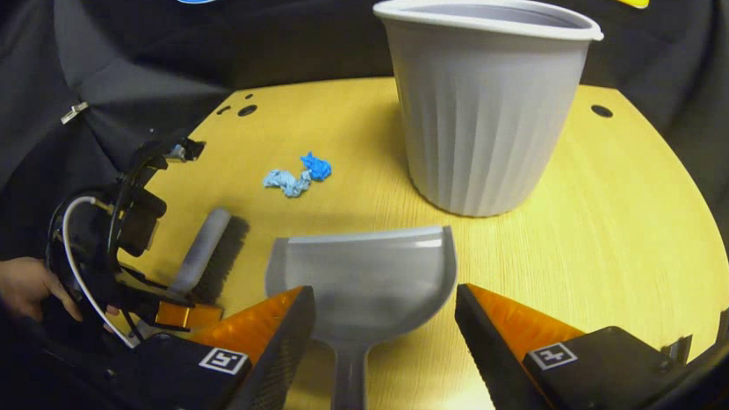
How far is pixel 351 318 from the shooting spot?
25.5 cm

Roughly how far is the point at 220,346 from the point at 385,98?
1.827 feet

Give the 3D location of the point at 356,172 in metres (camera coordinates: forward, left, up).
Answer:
(0.402, 0.012, 0.053)

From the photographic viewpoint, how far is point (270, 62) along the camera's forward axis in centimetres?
60.0

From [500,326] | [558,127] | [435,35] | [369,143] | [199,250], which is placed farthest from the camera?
[369,143]

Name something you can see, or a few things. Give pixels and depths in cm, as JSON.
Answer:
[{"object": "yellow desktop", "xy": [605, 216], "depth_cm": 25.2}, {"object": "dustpan", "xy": [364, 282], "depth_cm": 27.9}, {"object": "garbage bin", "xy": [487, 111], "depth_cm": 19.4}]

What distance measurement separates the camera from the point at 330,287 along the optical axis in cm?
28.1

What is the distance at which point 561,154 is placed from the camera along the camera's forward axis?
0.336m

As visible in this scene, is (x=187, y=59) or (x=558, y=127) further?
(x=187, y=59)

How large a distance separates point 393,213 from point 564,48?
0.888 feet

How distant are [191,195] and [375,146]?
0.337m

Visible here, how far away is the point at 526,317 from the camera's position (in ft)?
0.326

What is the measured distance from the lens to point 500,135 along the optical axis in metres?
0.211

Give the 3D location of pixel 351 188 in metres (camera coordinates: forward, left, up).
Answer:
(0.383, 0.017, 0.025)

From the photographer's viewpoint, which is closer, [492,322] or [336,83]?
[492,322]

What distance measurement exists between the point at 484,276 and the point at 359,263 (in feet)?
0.427

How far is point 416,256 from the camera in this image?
0.287 m

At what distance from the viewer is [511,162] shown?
0.765 ft
